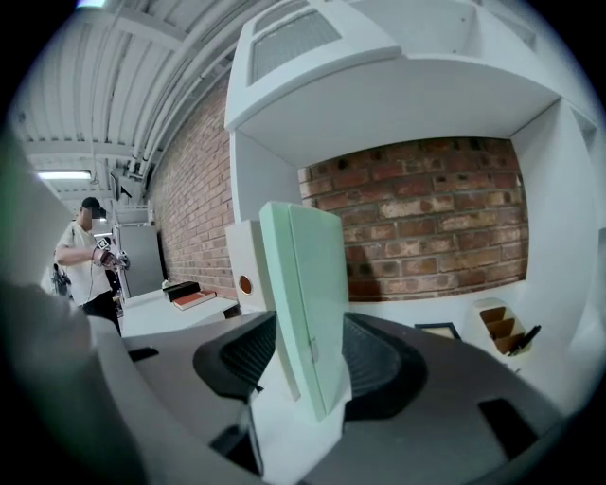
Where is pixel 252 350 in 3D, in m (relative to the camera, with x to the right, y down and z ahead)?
(-0.032, 0.062, 0.069)

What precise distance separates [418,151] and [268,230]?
1.606 ft

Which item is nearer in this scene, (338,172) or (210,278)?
(338,172)

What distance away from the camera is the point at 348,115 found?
0.678 feet

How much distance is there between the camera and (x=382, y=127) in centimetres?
23.9

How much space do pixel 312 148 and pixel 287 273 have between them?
1.054 feet

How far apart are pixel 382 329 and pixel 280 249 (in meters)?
0.10

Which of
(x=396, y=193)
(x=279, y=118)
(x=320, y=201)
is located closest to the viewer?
(x=279, y=118)

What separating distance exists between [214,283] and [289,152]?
903mm

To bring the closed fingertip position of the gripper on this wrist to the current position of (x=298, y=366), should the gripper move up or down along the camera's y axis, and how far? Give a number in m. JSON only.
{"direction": "down", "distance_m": 0.095}

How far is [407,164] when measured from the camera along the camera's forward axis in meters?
0.34

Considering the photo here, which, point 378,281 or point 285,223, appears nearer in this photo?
point 285,223

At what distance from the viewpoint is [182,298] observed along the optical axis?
717mm

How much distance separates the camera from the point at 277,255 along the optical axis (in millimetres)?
125

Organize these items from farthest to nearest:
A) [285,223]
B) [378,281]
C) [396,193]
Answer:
1. [378,281]
2. [396,193]
3. [285,223]

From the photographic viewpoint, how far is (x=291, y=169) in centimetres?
38.3

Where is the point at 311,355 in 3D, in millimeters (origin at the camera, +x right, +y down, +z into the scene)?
(6, 137, 149)

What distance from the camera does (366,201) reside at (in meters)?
0.41

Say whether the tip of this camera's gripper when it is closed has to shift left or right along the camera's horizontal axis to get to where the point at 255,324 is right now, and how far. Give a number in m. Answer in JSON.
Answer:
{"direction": "left", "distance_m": 0.024}

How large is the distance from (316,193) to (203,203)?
78.3 centimetres

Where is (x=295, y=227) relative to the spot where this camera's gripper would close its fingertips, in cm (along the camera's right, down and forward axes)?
(-0.4, -6.9, 3.0)

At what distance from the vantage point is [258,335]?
0.252 ft

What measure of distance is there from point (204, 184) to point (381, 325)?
1075 mm

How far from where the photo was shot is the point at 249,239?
0.542ft

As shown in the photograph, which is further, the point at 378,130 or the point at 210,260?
the point at 210,260

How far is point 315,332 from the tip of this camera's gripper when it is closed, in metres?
0.08

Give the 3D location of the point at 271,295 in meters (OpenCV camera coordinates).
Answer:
(-0.047, 0.068, 0.180)
